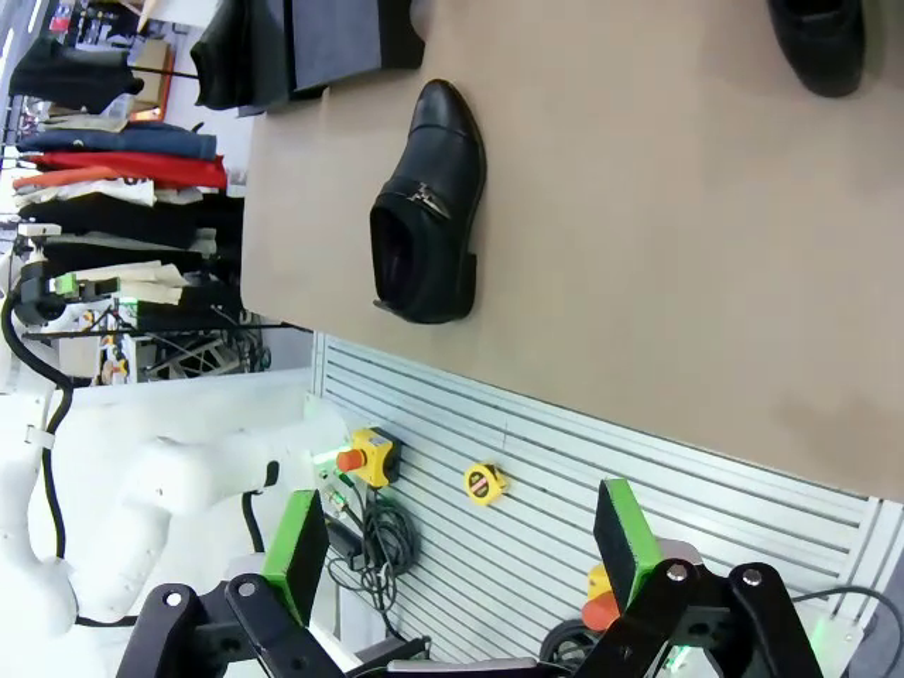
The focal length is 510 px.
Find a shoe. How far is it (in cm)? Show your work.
Position in the image: (421, 215)
Opposite edges: (379, 197), (476, 206)
Size in pixels = √((476 − 379)² + (206 − 197)²) = 97 px
True size ≈ 10.1 cm
Distance = focal length × true size ÷ size in pixels = 510 × 10.1 ÷ 97 = 53.1 cm
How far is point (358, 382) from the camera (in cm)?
95.0
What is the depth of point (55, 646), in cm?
137.6
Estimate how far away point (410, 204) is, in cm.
49.0
